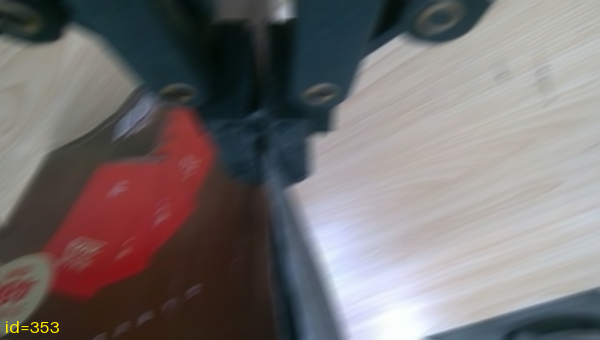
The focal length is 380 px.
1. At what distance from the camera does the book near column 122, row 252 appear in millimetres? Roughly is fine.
It's roughly 156 millimeters from the lens.
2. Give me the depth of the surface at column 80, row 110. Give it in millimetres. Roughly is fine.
Depth: 244 millimeters.
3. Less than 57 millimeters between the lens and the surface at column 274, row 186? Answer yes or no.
no
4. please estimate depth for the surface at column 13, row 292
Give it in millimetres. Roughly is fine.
178 millimeters, roughly.
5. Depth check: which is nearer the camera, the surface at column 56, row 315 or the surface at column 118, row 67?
That would be the surface at column 56, row 315.
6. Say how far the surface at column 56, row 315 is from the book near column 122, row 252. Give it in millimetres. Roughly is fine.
Around 35 millimeters.
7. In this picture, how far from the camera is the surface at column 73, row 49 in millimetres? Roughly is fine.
215 millimeters from the camera.
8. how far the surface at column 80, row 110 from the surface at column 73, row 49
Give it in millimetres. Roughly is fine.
About 43 millimeters.
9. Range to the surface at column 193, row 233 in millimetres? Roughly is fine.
124 millimeters from the camera.
